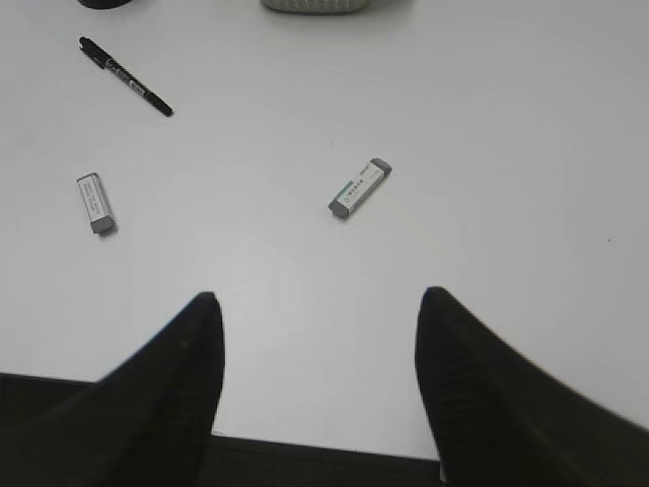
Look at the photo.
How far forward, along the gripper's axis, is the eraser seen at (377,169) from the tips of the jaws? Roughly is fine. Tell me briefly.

Roughly 11 inches ahead of the tips.

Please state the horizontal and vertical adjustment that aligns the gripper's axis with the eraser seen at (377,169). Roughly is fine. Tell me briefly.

Shift 2 inches right and 2 inches down.

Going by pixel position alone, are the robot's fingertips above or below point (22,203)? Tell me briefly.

The robot's fingertips appear below point (22,203) in the photo.

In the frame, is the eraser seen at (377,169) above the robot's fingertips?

Yes.

